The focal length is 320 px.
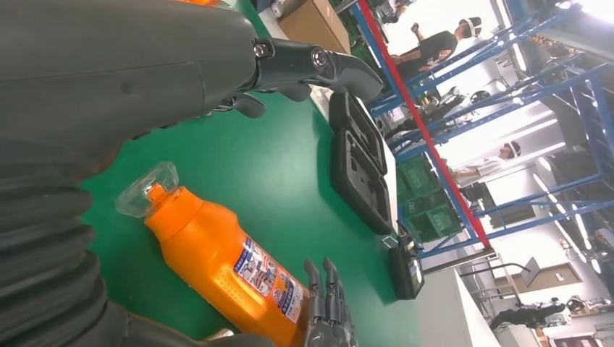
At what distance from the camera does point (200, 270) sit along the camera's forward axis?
29.7 cm

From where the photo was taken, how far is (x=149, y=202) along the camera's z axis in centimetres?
31.8

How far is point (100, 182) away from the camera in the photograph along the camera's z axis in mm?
309

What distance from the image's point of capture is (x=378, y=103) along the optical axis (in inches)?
117.30

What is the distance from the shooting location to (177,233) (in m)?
0.296

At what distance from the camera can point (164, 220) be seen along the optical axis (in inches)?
11.75

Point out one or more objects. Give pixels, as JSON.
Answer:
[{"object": "bottle", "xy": [225, 260]}]

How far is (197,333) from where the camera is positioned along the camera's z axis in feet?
1.070

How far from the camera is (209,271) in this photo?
0.979ft
